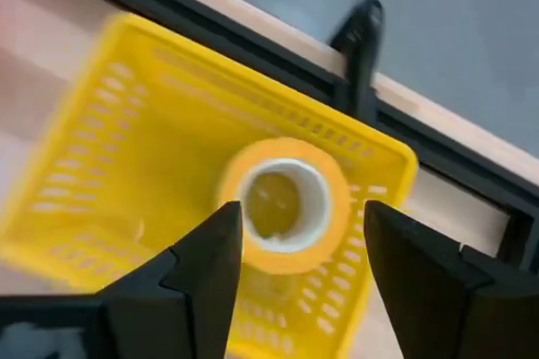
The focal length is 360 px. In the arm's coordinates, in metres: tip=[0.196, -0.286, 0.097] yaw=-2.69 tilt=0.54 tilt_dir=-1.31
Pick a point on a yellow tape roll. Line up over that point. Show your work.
Yellow tape roll: pixel (282, 205)
Where the gripper would land: (276, 221)
Gap right in the picture ≈ 0.003 m
Gap up in the picture ≈ 0.009 m
Picture right, in the arm's axes = (cos(yaw), sin(yaw)) = (cos(-2.69), sin(-2.69)) = (-0.900, -0.436)
Picture up, in the arm's axes = (-sin(yaw), cos(yaw)) = (0.436, -0.900)
Move = gap right × picture right + gap up × picture up = 0.003 × (-0.900, -0.436) + 0.009 × (0.436, -0.900) = (0.001, -0.009) m
Target = tip + move = (0.196, -0.286) + (0.001, -0.009) = (0.197, -0.295) m
Distance to move = √(0.001² + (-0.009)²) = 0.009 m
Lined up before the move (within 0.02 m)? 0.009 < 0.02, so yes
